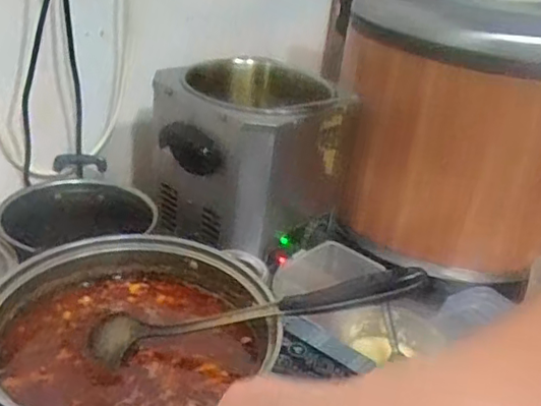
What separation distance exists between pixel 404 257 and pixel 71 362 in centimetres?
48.9

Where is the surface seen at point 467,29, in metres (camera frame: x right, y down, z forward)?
(0.215, -0.190, 0.685)

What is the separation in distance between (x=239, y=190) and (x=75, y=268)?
0.246 meters

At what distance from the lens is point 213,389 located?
0.494 meters

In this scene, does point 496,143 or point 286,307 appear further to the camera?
point 496,143

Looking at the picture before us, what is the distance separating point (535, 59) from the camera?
0.694 m

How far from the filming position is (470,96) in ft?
2.317

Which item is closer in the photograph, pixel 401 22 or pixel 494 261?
pixel 401 22

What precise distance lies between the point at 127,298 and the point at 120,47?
41.1cm

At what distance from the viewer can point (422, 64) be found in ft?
2.337

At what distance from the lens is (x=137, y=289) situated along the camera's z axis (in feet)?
1.926

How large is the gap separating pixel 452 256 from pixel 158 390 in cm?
51.9

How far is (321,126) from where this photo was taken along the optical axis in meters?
0.757

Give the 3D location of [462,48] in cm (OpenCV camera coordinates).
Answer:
(21.1, -17.0, 69.1)

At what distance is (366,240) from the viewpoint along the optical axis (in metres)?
0.869

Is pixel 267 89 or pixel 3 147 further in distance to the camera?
pixel 267 89

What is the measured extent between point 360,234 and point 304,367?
26.9cm

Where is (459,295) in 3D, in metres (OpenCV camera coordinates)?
(0.237, 0.116, 0.788)

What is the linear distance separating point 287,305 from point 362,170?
12.90 inches

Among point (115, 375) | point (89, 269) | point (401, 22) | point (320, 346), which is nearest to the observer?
point (115, 375)

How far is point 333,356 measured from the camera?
644mm

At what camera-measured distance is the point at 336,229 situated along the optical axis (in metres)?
0.860

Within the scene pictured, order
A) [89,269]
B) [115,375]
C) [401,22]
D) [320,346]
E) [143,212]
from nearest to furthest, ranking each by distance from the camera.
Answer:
[115,375], [89,269], [320,346], [401,22], [143,212]
